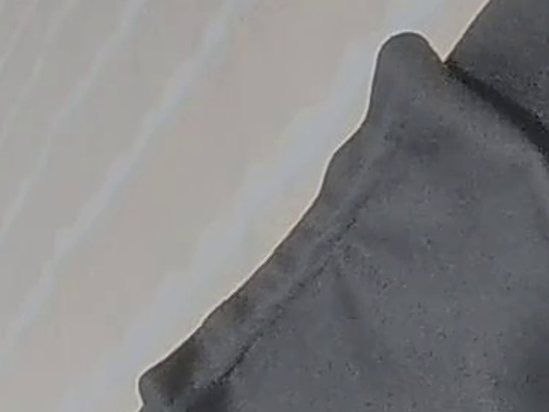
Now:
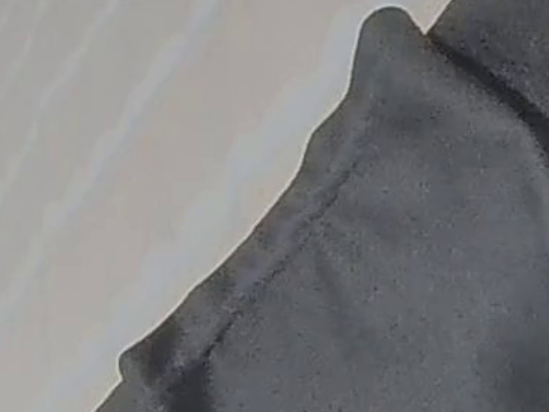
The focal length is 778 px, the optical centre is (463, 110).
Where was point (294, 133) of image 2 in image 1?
[311, 157]
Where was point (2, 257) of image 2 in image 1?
[14, 279]
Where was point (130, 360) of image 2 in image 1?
[149, 381]
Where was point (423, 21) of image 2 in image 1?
[440, 48]
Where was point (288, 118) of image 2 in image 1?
[300, 147]
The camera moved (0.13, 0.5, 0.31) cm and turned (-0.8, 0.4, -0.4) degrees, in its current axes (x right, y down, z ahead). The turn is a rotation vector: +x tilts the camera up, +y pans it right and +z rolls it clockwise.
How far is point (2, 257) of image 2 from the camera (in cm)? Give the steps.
In image 1: (14, 279)
Lens distortion: too large to triangulate
Depth by eye ≈ 38.1 cm
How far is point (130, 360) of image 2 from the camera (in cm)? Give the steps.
In image 1: (149, 381)
Lens distortion: too large to triangulate
Depth by eye ≈ 21.9 cm
